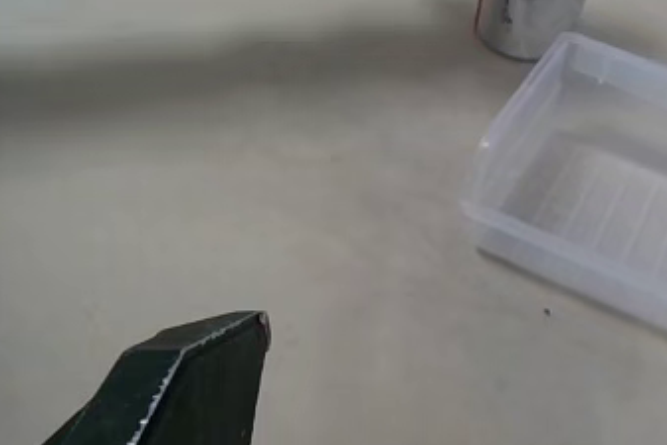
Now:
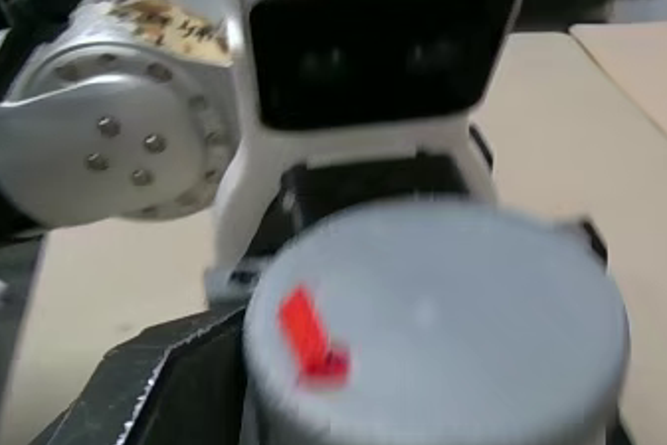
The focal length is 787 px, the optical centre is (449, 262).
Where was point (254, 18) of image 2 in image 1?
moved
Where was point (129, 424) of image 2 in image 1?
on the gripper
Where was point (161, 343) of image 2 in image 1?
on the gripper
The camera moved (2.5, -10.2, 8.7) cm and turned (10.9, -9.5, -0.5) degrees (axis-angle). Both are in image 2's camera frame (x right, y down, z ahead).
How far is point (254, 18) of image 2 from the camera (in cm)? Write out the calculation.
In image 1: it moved, so can't triangulate
Depth by eye ≈ 11.2 cm
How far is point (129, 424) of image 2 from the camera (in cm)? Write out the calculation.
In image 1: it moves with the camera, so can't triangulate
Depth by eye ≈ 6.6 cm
